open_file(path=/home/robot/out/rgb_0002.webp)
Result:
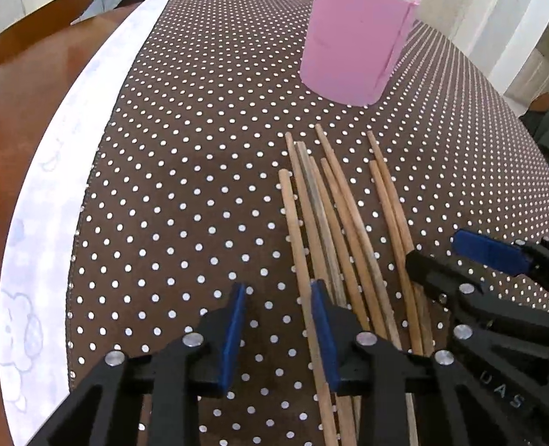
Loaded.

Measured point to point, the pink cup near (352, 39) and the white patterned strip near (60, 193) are nine inches apart.
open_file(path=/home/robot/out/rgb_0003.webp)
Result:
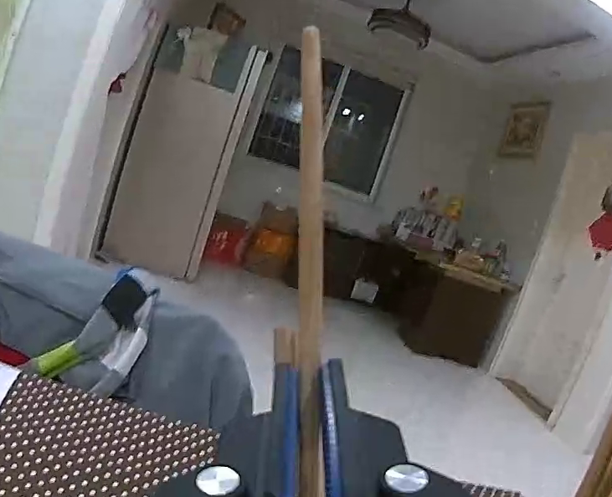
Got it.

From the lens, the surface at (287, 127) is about one hundred eighty-seven inches away.
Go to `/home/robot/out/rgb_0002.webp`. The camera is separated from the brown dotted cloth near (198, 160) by six inches.
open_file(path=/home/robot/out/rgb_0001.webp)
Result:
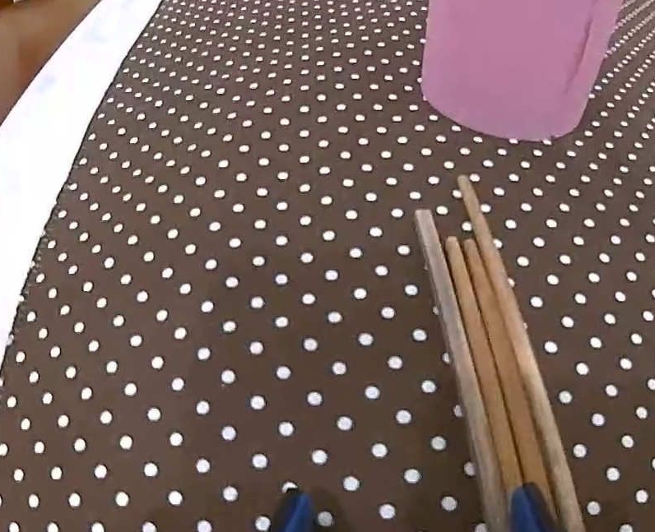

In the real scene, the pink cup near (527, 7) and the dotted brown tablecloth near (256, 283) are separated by six inches, point to point.
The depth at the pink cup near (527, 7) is six inches.
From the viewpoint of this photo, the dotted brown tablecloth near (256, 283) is seven inches away.
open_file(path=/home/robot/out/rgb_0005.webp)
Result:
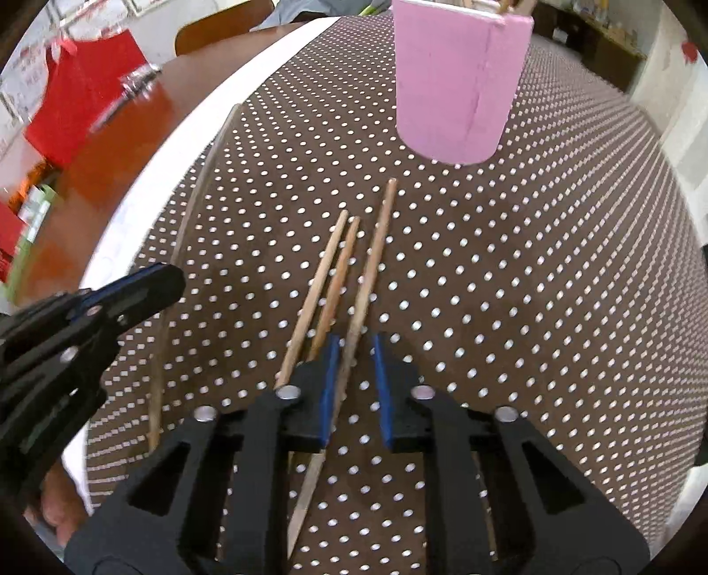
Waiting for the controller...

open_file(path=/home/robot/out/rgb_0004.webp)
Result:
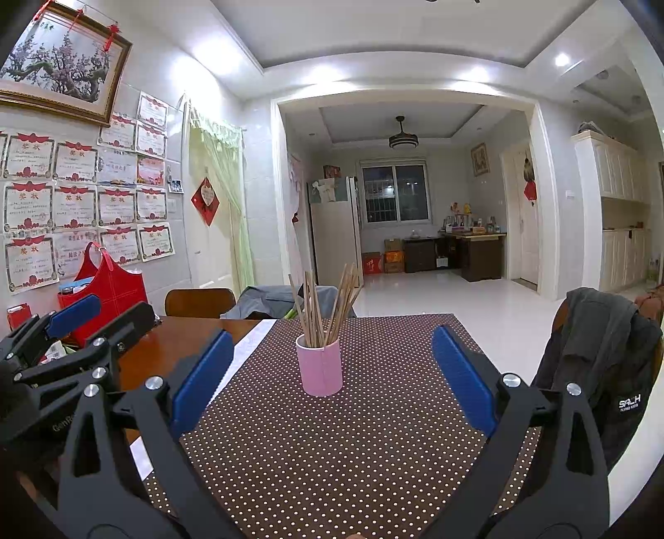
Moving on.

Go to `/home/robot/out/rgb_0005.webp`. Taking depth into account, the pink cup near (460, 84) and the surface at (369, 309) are five inches apart.
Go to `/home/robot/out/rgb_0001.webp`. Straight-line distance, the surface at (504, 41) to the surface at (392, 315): five inches.
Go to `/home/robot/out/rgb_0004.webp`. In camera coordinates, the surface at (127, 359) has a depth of twenty-one inches.
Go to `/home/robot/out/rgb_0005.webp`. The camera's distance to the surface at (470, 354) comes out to five inches.
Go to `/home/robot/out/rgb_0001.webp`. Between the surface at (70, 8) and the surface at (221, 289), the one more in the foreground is the surface at (221, 289).
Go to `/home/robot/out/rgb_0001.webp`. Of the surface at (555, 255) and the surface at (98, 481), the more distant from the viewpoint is the surface at (555, 255).
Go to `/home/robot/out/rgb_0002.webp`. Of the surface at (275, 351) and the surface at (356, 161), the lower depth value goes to the surface at (275, 351).
